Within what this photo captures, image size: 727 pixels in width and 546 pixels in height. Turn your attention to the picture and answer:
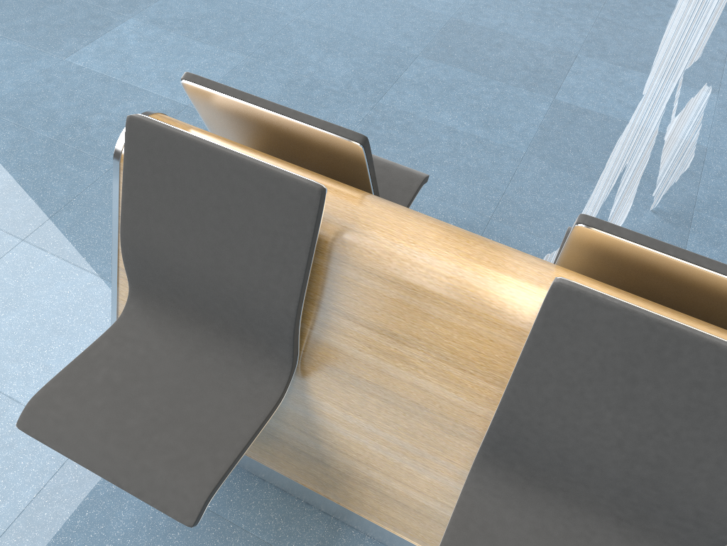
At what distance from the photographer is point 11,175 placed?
2525 millimetres

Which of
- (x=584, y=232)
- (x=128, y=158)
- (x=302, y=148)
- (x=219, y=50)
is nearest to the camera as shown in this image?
(x=584, y=232)

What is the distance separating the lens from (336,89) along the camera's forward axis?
3.06 m

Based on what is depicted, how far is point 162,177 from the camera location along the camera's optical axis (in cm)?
140

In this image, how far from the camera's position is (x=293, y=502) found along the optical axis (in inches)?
68.5

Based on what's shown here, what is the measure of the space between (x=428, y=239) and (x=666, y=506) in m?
0.70

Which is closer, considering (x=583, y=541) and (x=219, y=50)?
(x=583, y=541)

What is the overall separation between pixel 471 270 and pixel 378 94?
77.6 inches

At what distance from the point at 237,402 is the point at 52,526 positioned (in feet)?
2.13

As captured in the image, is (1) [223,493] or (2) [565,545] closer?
(2) [565,545]

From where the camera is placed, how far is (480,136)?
288cm

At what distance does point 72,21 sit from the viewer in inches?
131

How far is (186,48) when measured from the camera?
3218 mm

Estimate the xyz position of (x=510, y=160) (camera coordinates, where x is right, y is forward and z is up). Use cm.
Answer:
(65, 279, 50)

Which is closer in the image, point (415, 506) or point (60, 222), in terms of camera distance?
point (415, 506)

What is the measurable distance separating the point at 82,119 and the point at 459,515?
2.36 metres

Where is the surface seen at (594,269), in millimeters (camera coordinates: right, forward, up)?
(510, 1388, 9)

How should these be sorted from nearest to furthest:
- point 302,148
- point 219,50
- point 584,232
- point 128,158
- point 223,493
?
point 584,232 < point 128,158 < point 302,148 < point 223,493 < point 219,50

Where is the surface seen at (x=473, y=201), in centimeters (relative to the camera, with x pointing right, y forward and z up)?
(45, 259, 29)

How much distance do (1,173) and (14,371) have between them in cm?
99

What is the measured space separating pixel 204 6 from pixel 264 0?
342 mm

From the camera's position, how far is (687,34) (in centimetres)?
178

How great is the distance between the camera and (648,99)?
75.3 inches
